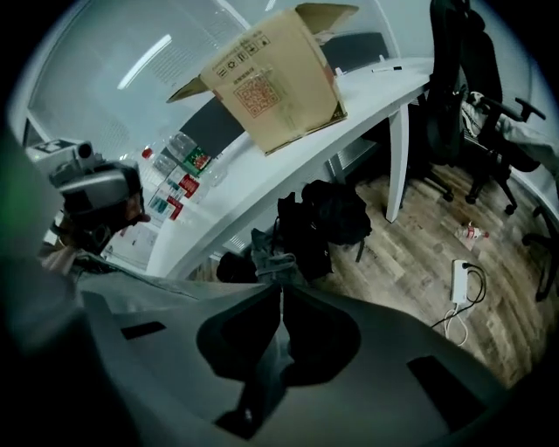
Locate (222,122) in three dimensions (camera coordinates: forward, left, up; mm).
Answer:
(556, 298, 510)

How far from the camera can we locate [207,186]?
1.268 ft

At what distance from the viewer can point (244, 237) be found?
1134 mm

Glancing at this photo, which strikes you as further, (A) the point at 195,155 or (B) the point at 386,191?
(B) the point at 386,191

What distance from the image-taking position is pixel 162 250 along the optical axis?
440 mm

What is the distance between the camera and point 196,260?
297 mm

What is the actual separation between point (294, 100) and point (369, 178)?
108.4 centimetres

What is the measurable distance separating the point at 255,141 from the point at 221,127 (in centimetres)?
51.2

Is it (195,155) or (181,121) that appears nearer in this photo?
(195,155)

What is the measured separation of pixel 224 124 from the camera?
0.567 metres

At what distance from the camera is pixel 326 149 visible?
0.236m

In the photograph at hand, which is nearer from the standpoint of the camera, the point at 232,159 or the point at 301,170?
the point at 301,170

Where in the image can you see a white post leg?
(397,157)

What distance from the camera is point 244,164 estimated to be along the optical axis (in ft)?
1.139

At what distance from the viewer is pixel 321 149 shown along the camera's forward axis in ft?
0.757

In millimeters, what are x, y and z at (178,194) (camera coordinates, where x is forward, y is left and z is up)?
(339, 308, 82)

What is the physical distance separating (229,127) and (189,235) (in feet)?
1.956
